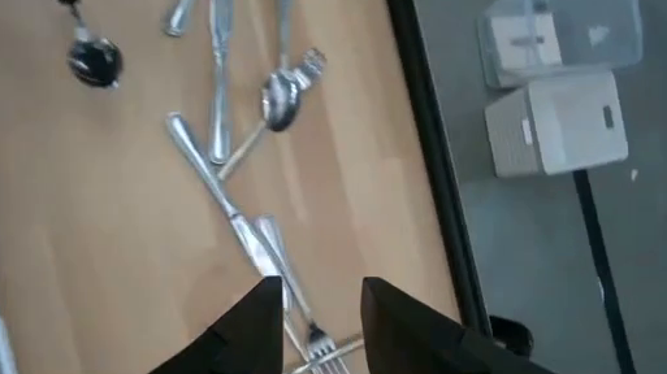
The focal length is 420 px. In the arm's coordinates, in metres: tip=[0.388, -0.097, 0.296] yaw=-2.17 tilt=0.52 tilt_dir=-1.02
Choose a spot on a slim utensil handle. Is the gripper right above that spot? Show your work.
Slim utensil handle: at (178, 127)
Spot straight below the gripper: (219, 283)
Offset right in the image ≈ -0.043 m
Offset up in the image ≈ 0.144 m
Image right, in the arm's axes = (cos(yaw), sin(yaw)) = (cos(-2.17), sin(-2.17)) = (-0.564, -0.826)
Image up, in the arm's axes = (-sin(yaw), cos(yaw)) = (0.826, -0.564)
Move = offset right × image right + offset up × image up = -0.043 × (-0.564, -0.826) + 0.144 × (0.826, -0.564) = (0.143, -0.046) m
New position = tip + move = (0.388, -0.097) + (0.143, -0.046) = (0.531, -0.143) m
Distance to move = √(0.143² + (-0.046)²) = 0.150 m
Lined up (within 0.02 m)? 0.150 ≥ 0.02, so no
